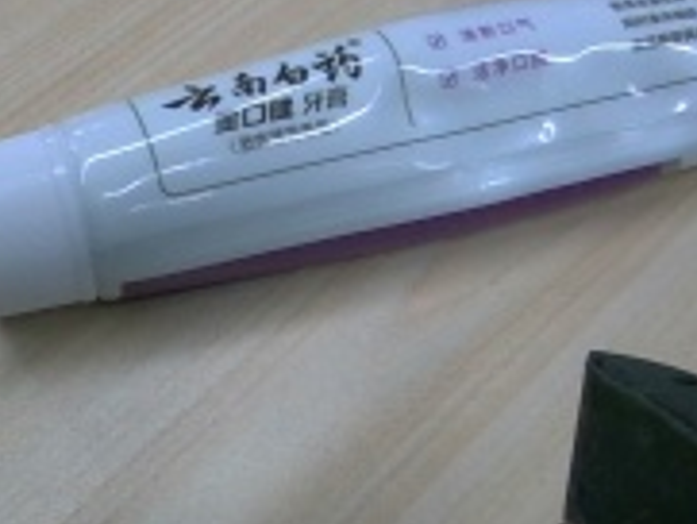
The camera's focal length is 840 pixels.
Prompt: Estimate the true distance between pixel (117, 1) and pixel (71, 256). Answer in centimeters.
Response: I get 8.0 cm.

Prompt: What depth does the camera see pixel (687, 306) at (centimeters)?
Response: The depth is 16.0 cm.

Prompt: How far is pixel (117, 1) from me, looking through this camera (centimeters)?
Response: Somewhere near 18.0 cm.

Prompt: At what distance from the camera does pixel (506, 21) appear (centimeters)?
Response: Looks like 15.4 cm.

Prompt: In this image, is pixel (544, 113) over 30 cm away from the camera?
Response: no

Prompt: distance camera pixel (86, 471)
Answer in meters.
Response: Depth: 0.124 m.

